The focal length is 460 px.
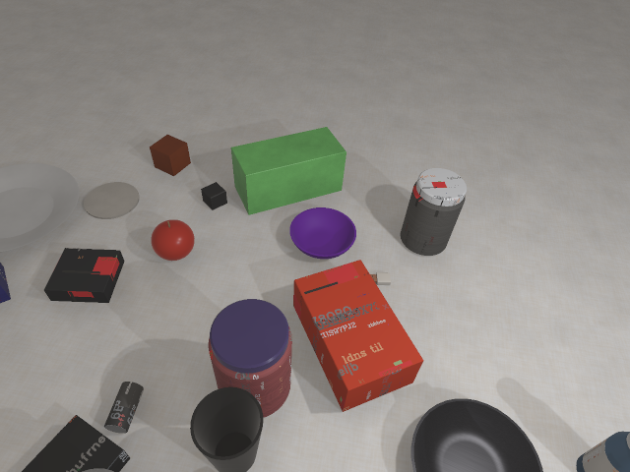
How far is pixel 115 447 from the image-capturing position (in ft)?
1.566

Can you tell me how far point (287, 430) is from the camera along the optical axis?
1.730 ft

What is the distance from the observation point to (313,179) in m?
0.761

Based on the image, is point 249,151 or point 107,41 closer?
point 249,151

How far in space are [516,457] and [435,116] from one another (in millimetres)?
702

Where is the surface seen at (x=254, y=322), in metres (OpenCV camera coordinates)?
(-0.063, 0.089, 0.472)

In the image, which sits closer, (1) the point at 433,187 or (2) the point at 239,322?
(2) the point at 239,322

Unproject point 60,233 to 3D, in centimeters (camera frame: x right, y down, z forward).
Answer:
(-39.6, -0.4, 70.9)

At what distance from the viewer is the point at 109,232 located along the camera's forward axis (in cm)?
71.6

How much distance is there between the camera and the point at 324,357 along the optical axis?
1.826ft

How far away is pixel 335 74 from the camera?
3.582 ft

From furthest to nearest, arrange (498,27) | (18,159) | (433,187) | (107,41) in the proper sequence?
(498,27), (107,41), (18,159), (433,187)

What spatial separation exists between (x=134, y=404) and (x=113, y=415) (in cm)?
2.4

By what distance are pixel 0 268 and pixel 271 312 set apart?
16.70 inches

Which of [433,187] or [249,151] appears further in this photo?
[249,151]

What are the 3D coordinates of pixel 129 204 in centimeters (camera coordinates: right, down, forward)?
(-30.8, -5.3, 75.5)

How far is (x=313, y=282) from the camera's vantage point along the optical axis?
0.595 metres

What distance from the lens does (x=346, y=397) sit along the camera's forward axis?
51.4cm

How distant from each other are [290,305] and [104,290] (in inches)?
9.92

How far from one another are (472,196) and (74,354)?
0.674m

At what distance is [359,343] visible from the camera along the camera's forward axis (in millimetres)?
539

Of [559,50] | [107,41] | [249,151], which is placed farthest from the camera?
[559,50]

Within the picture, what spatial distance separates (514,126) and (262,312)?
766 millimetres
